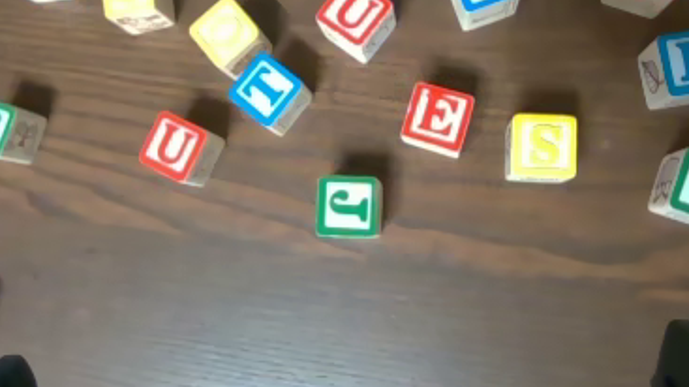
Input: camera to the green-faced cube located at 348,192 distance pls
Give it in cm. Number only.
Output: 30.5
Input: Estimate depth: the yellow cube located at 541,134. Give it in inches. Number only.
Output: 11.5
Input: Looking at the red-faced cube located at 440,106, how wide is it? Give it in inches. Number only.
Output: 1.2
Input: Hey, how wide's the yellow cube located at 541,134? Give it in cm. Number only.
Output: 3.2
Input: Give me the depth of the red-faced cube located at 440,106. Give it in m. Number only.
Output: 0.302
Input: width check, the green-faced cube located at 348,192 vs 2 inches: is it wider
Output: no
